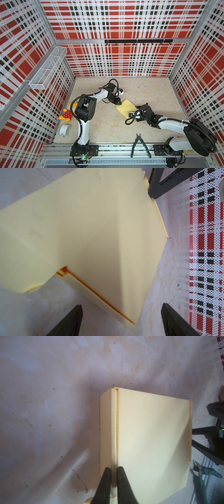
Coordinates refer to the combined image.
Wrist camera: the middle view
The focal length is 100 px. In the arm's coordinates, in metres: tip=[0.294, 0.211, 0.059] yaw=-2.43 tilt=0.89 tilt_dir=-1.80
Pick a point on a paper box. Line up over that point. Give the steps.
Paper box: pixel (84, 229)
Going straight down, the gripper lands at: (117, 309)
Gap right in the image ≈ -0.033 m
Gap up in the image ≈ 0.068 m
Image right, in the arm's axes = (cos(yaw), sin(yaw)) = (cos(-2.43), sin(-2.43)) = (-0.757, -0.653)
Image up, in the arm's axes = (-sin(yaw), cos(yaw)) = (0.653, -0.757)
Move = gap right · image right + gap up · image up = -0.033 · (-0.757, -0.653) + 0.068 · (0.653, -0.757) = (0.069, -0.030) m
Target = tip + move = (0.294, 0.211) + (0.069, -0.030) = (0.363, 0.181) m
Distance to move = √(0.069² + (-0.030)²) = 0.075 m
Lined up to begin with (within 0.02 m)? 0.075 ≥ 0.02, so no
